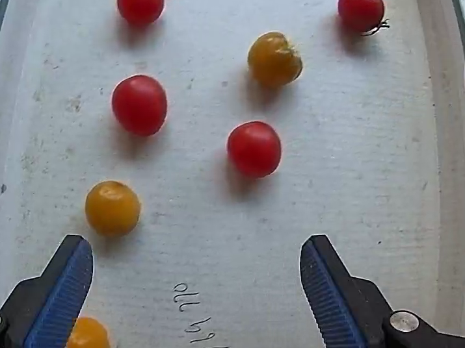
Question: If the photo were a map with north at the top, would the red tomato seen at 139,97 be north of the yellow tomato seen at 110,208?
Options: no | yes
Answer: yes

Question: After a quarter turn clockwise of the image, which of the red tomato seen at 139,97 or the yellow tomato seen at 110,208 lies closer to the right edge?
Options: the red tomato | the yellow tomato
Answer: the red tomato

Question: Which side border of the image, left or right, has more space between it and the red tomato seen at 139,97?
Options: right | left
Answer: right

